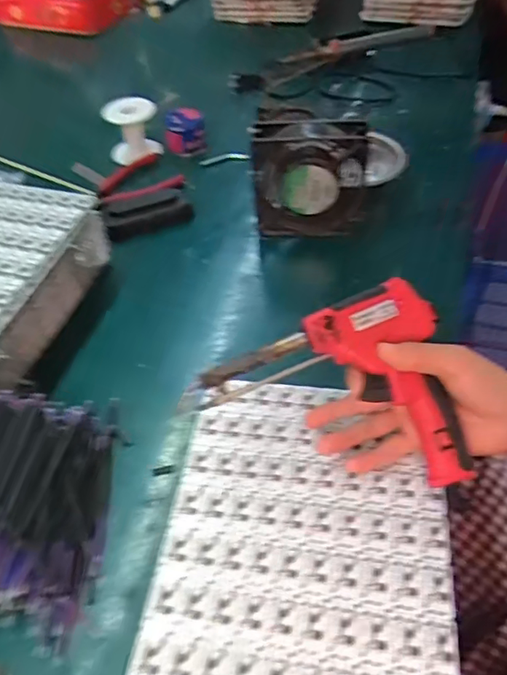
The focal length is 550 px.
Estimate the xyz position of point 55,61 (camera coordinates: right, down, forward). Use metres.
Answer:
(-0.401, -0.559, 1.097)

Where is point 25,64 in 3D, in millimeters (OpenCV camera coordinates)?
(-461, -551, 1091)

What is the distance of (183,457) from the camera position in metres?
0.446

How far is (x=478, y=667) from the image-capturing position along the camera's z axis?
1.472 feet

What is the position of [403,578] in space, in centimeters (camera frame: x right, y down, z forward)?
(10.1, 16.2, 37.5)

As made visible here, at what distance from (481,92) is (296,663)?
0.900m

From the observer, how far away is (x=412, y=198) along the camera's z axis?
65.0 centimetres

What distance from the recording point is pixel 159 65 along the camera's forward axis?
1.017 metres

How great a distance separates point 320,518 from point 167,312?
0.255 m

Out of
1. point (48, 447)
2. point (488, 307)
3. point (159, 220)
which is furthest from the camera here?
point (488, 307)

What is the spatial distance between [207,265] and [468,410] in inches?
12.45

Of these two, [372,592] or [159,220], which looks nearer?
[372,592]

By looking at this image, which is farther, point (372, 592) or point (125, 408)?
point (125, 408)

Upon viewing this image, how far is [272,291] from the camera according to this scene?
0.584 meters

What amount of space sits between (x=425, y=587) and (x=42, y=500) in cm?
27.5

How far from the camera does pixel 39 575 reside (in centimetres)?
37.3

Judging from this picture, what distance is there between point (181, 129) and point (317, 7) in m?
0.679

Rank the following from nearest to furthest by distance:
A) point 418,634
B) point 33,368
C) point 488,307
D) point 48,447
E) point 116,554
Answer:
point 418,634 → point 116,554 → point 48,447 → point 33,368 → point 488,307

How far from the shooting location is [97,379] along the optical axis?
0.502m

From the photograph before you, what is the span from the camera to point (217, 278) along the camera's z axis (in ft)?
1.923

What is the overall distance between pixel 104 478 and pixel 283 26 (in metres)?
0.967

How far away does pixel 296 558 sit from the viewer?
1.274ft

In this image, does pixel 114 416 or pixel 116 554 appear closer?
pixel 116 554
